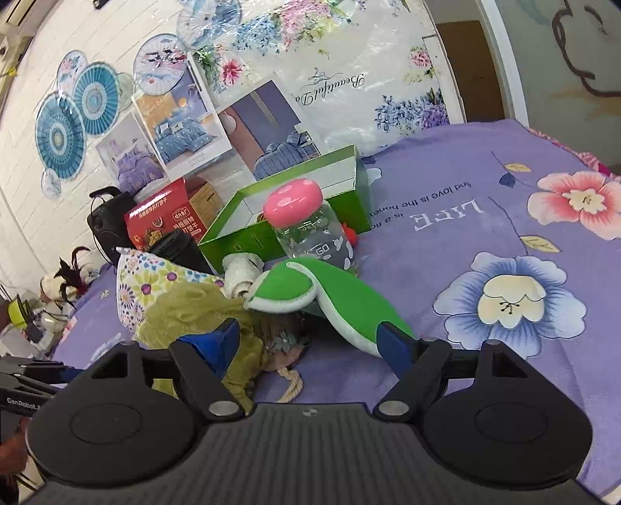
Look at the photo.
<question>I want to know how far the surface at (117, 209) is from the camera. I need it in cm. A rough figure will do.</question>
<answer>I'd estimate 64 centimeters.</answer>
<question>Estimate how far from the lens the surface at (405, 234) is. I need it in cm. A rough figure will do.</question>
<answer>Close to 35 centimeters.</answer>
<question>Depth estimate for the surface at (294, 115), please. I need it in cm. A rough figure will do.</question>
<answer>56 centimeters or so.</answer>
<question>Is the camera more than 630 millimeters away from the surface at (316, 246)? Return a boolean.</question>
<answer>False</answer>
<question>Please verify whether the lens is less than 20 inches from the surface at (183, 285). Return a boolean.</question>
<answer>True</answer>
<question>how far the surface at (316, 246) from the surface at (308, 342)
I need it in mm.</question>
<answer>Approximately 97 millimeters.</answer>
